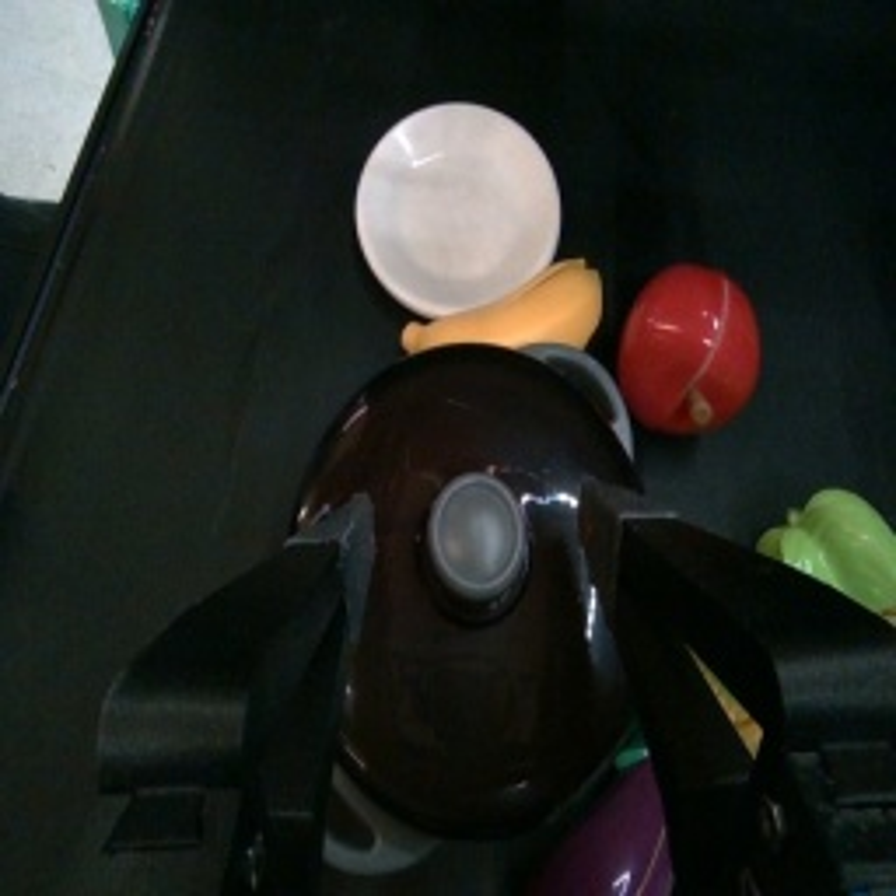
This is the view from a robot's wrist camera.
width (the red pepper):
0.05 m
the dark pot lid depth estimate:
0.13 m
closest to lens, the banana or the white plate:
the banana
